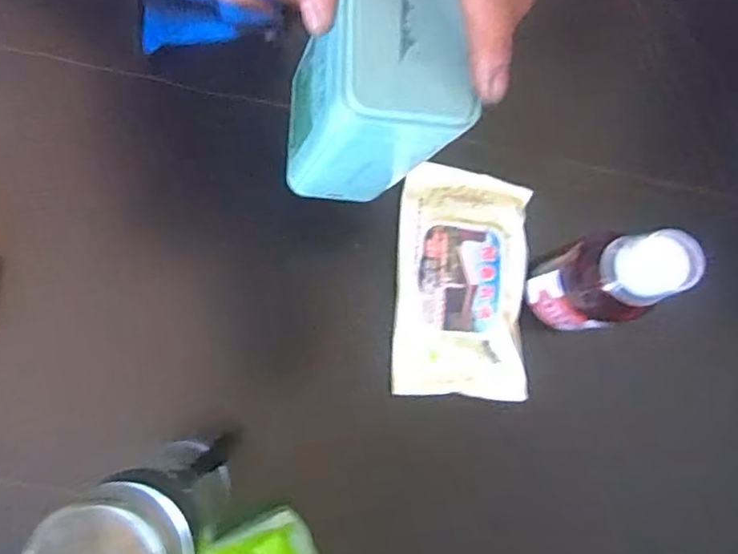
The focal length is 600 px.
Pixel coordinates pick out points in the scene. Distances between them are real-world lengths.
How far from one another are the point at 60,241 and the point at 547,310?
57.4 cm

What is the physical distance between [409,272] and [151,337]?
0.443m

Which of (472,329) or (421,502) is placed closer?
(472,329)

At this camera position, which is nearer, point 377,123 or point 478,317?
point 377,123

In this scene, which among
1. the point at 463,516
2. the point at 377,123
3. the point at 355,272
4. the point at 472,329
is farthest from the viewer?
the point at 355,272

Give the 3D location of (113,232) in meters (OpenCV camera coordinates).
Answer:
(-0.332, -0.058, 0.744)

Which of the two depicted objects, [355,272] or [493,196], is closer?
[493,196]

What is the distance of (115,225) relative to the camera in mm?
746

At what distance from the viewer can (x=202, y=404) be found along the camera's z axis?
76.3cm

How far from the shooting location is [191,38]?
47.1 centimetres

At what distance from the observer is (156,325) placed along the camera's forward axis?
76.5cm

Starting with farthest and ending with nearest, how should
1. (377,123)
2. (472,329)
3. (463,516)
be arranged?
(463,516) → (472,329) → (377,123)

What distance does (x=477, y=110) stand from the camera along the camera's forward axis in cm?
25.9

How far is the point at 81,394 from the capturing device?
71.4 cm

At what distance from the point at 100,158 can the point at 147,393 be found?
0.302 metres

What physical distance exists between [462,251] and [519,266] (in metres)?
0.046

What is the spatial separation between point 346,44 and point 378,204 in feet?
1.844

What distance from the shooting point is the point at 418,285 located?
44.1cm

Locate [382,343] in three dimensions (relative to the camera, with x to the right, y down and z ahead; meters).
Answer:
(0.012, 0.077, 0.789)

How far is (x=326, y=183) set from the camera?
1.137 feet

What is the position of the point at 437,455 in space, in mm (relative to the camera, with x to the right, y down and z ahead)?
(71, 196, 746)

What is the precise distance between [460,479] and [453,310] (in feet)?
1.142

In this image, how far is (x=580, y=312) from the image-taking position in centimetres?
40.5
